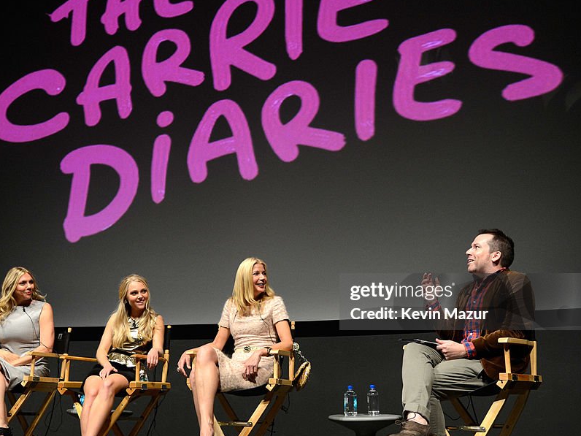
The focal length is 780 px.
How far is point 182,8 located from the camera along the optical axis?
5.26 metres

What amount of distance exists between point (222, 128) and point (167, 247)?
827 millimetres

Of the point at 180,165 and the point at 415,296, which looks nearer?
the point at 415,296

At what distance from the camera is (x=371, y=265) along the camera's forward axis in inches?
172

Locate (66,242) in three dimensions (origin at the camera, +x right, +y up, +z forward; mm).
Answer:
(-1509, -167, 5231)

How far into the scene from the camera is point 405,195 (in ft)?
14.3

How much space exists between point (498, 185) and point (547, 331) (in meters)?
0.79

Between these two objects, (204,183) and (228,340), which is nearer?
(228,340)

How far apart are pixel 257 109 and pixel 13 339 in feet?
6.47

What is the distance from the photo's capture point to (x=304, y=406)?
446cm

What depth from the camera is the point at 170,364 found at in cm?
487

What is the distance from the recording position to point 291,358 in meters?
3.81

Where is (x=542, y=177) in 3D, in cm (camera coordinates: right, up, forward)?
(130, 21, 407)

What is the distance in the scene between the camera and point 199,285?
480cm

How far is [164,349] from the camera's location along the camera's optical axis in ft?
14.0

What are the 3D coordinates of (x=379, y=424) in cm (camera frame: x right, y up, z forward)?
(40, -92, 352)

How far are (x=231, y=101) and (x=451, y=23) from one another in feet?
4.68

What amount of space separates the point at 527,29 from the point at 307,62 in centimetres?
128

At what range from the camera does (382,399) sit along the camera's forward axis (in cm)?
424

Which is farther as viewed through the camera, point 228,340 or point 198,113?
point 198,113

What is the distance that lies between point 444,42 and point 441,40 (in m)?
0.02
